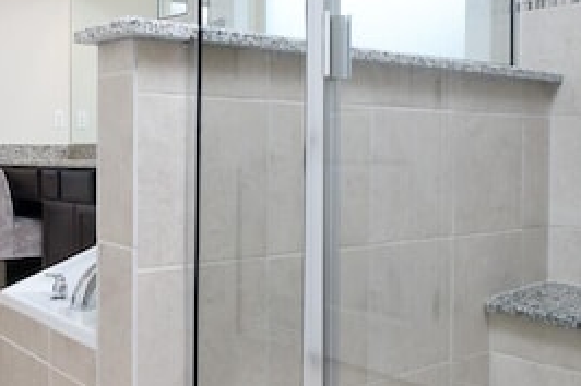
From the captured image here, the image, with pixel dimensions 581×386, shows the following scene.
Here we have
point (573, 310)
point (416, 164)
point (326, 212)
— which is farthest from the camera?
point (573, 310)

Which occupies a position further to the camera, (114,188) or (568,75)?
(568,75)

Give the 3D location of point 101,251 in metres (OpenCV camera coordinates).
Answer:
(-0.36, 0.11, 1.30)

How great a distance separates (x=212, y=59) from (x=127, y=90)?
17 cm

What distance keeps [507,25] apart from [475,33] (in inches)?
8.3

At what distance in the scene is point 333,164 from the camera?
1147 millimetres

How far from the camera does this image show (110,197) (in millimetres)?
1268

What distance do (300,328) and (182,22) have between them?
581 mm

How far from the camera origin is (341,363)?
3.88 feet

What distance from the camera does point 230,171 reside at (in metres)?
1.27

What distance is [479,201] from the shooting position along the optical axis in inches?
62.4

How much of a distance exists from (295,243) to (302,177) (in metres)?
0.11

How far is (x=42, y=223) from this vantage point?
3502mm

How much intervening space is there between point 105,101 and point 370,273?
1.84 ft

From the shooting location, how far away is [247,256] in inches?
49.8

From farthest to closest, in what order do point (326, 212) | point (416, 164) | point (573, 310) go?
point (573, 310)
point (416, 164)
point (326, 212)

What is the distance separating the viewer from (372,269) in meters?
1.25

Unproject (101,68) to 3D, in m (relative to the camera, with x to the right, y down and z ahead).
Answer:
(-0.35, -0.23, 1.27)

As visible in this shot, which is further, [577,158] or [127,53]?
[577,158]

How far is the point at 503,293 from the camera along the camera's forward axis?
5.34 feet

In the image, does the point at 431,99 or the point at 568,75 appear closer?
the point at 431,99

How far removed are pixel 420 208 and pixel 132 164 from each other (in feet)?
1.77

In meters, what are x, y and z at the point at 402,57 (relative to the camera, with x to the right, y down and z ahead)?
(0.19, -0.25, 1.33)
